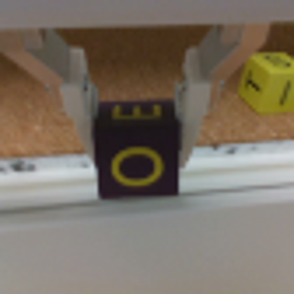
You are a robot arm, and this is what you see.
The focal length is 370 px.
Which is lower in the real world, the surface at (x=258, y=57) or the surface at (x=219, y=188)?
The one that's lower is the surface at (x=219, y=188).
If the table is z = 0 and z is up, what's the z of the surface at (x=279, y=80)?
The surface at (x=279, y=80) is 37 mm above the table.
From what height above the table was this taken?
The camera is 154 mm above the table.
